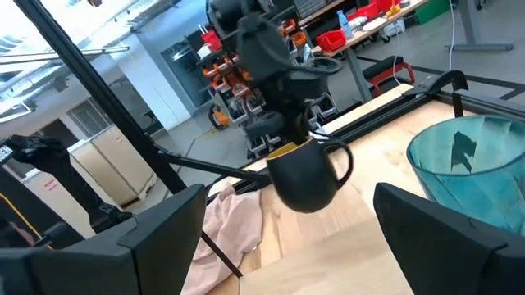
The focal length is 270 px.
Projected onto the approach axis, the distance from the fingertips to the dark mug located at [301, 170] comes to 25 centimetres.
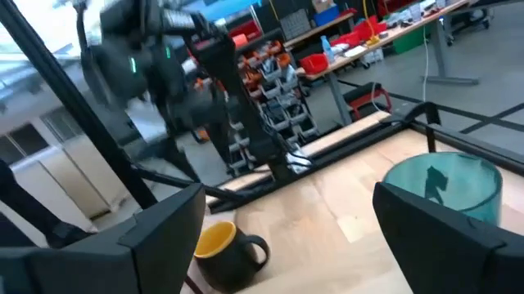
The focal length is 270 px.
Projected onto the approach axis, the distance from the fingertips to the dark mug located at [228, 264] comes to 25 centimetres.
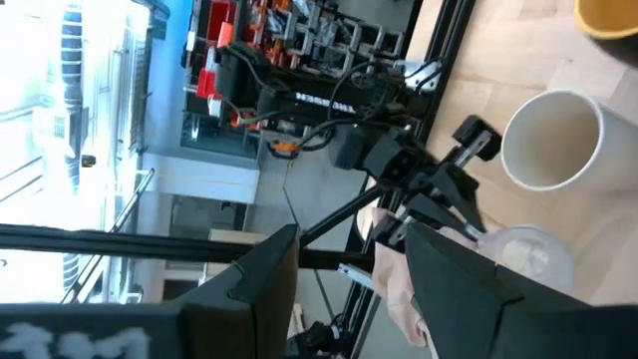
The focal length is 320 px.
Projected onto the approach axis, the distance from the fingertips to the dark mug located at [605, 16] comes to 17 centimetres.
